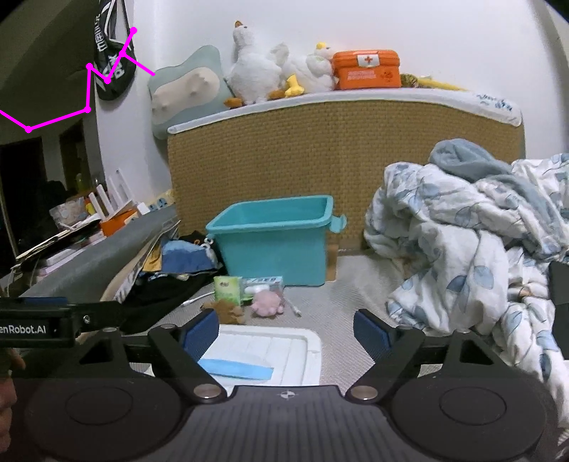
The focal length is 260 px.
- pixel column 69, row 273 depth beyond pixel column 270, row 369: 6.1 cm
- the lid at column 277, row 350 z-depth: 38.2 cm
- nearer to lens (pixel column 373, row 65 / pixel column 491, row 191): Pixel column 491, row 191
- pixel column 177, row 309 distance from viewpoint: 54.6 cm
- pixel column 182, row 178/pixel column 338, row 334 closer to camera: Pixel column 338, row 334
